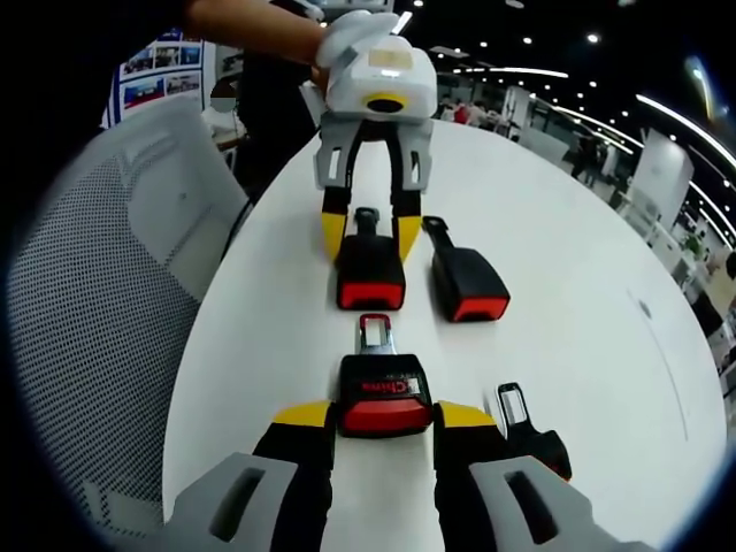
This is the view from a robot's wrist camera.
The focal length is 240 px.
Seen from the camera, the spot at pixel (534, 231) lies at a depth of 31.6 centimeters.
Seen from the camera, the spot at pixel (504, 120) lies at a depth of 347.0 centimeters.
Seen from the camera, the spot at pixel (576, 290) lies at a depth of 23.2 centimeters.
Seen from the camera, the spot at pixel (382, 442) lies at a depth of 12.4 centimeters.
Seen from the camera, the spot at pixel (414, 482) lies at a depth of 10.6 centimeters.
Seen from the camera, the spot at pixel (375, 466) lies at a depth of 11.3 centimeters.
